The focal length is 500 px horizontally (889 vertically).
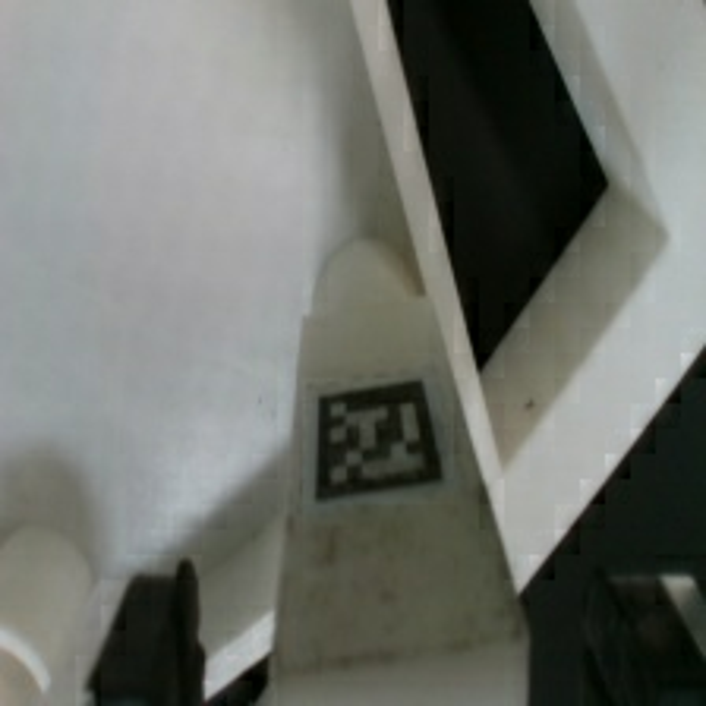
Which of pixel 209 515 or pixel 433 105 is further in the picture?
pixel 209 515

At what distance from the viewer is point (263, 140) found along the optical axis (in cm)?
13.1

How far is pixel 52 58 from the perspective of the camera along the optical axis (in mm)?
125

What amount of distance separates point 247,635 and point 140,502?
1.59 inches

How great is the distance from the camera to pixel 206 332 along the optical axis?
0.468 feet

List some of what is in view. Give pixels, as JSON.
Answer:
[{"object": "leg", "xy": [382, 439]}]

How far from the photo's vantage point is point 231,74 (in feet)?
0.418

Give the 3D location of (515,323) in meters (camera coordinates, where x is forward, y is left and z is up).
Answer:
(0.145, -0.046, 0.004)

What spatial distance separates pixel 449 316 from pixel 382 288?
0.059 feet

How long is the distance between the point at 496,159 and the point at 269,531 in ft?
0.304

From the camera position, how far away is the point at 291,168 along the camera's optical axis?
133 millimetres

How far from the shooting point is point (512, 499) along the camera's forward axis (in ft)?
0.424

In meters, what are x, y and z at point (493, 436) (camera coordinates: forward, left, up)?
(0.128, -0.035, -0.013)

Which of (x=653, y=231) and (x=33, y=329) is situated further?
(x=33, y=329)

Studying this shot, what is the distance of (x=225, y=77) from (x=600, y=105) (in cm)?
9.1

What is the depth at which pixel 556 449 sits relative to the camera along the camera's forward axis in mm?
126

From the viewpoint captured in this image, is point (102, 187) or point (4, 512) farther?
point (4, 512)

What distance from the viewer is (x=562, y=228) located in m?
0.140
